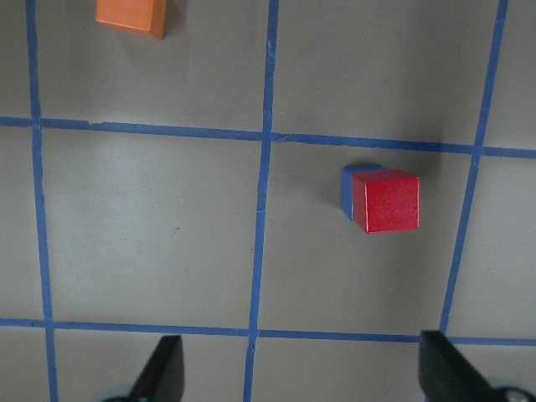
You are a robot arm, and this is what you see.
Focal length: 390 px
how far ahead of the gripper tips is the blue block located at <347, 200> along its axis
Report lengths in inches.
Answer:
Looks like 10.2 inches.
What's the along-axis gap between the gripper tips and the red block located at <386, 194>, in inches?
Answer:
That'd be 7.5 inches.
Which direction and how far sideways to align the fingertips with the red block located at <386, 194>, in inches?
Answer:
3.6 inches right or so.
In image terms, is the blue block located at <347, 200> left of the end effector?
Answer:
no
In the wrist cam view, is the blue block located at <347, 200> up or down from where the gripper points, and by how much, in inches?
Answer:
Target offset 1.4 inches up.
